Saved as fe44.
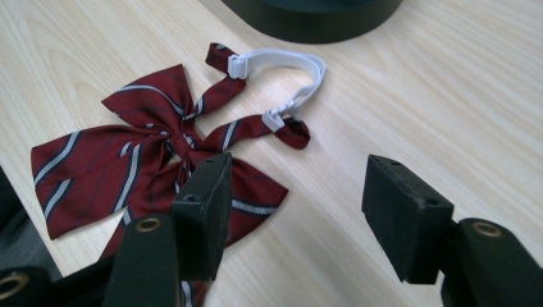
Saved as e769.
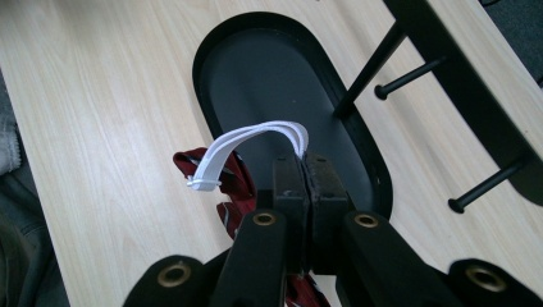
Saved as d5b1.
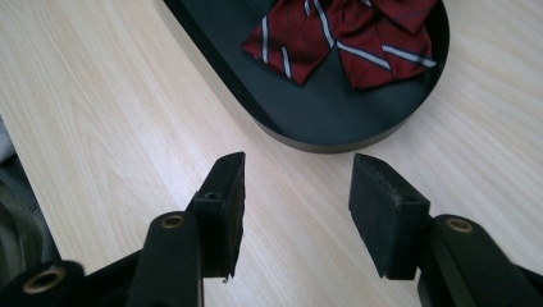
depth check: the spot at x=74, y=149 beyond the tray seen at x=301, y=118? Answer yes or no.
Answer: yes
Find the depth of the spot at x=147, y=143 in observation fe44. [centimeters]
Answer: 17.1 centimetres
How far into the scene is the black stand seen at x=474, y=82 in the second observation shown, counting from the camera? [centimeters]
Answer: 13.6 centimetres
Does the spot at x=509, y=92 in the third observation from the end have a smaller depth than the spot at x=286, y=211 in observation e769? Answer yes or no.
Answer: no
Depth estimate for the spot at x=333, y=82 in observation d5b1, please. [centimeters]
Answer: 21.5 centimetres
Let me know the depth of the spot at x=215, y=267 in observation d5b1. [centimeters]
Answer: 7.6 centimetres
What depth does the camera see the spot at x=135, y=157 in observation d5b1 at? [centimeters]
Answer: 23.6 centimetres
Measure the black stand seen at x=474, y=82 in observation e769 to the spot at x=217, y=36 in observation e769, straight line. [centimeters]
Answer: 28.2 centimetres
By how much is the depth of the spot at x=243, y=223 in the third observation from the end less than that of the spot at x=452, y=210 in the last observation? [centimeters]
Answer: 2.8 centimetres
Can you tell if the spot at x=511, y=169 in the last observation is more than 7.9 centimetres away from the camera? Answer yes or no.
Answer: yes
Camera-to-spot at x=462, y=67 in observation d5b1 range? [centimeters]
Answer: 20.2 centimetres
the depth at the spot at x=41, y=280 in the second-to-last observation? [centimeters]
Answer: 36.2 centimetres
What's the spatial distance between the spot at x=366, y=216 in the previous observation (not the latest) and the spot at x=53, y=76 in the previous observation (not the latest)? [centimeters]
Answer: 40.0 centimetres
